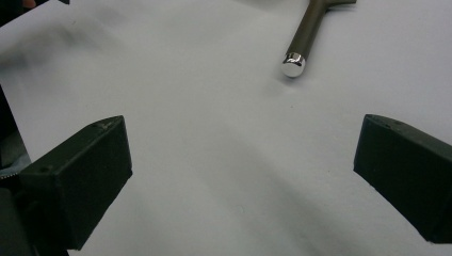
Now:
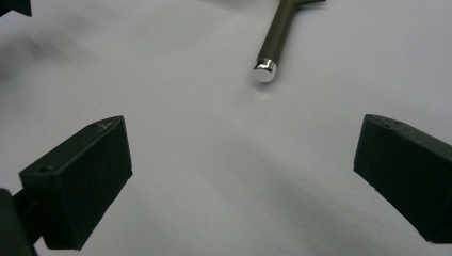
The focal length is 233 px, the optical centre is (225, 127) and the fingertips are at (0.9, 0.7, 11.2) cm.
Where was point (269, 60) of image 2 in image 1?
[298, 54]
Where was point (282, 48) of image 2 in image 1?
[311, 45]
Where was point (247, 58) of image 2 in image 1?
[276, 53]
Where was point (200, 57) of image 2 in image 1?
[229, 50]
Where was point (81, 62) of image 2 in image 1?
[111, 51]
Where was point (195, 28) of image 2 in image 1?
[224, 24]
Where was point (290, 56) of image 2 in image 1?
[318, 53]
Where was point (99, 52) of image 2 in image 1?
[129, 43]
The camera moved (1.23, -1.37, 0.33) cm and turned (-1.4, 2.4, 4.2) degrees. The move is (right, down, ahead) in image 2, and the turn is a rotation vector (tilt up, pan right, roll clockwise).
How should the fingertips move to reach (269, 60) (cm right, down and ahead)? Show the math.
Match in image 1: (298, 54)
Lens distortion: small
Without the rotation = (298, 54) rotated by (1.4, -2.4, -4.2) degrees = (282, 44)
Shift in y = 44 - 60 = -16 px
Pixels from centre = 44 - 127 = -83 px
Depth = (focal length * move down - pixels from centre * move ahead) / shift = (233 * (-1.37) - (-83) * 0.33) / (-16) = (-319.21 - (-27.39)) / (-16) = -291.82 / (-16) = 18.2 cm
Right of the camera = (x - centre x) * depth / focal length = (269 - 225) * 18.2 / 233 = 3.4 cm
Down from the camera = (y - centre y) * depth / focal length = (60 - 127) * 18.2 / 233 = -5.2 cm
Offset = (right, down, depth) - fingertips = (3.4, -5.2, 18.2) - (0.9, 0.7, 11.2) = (2.5, -5.9, 7.0) cm
Between the fingers? no
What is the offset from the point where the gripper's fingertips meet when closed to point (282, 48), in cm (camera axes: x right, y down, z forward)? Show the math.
Match in image 1: (311, 45)
Lens distortion: small
Without the rotation = (311, 45) rotated by (1.4, -2.4, -4.2) degrees = (294, 34)
Shift in y = 34 - 48 = -14 px
Pixels from centre = 34 - 127 = -93 px
Depth = (focal length * move down - pixels from centre * move ahead) / shift = (233 * (-1.37) - (-93) * 0.33) / (-14) = (-319.21 - (-30.69)) / (-14) = -288.52 / (-14) = 20.6 cm
Right of the camera = (x - centre x) * depth / focal length = (282 - 225) * 20.6 / 233 = 5.0 cm
Down from the camera = (y - centre y) * depth / focal length = (48 - 127) * 20.6 / 233 = -7.0 cm
Offset = (right, down, depth) - fingertips = (5.0, -7.0, 20.6) - (0.9, 0.7, 11.2) = (4.1, -7.7, 9.4) cm
Between the fingers? no
